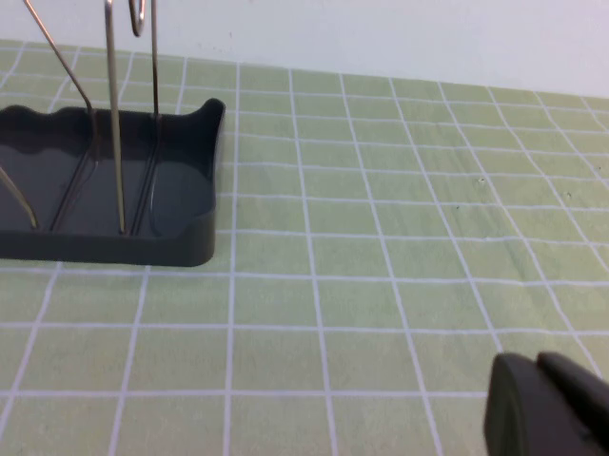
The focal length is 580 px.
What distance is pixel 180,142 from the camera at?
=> It's roughly 42.7 cm from the lens.
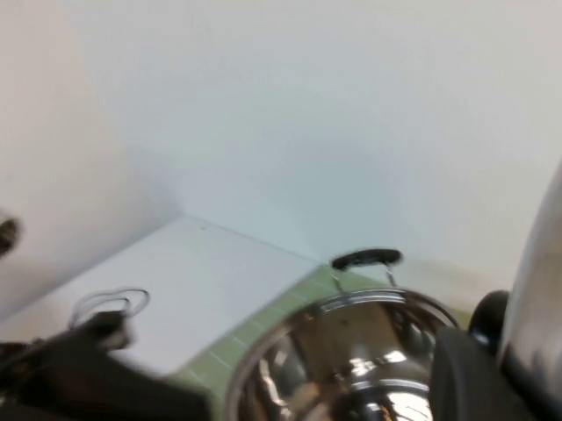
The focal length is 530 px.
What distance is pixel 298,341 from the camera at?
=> It's roughly 59.3 cm from the lens.
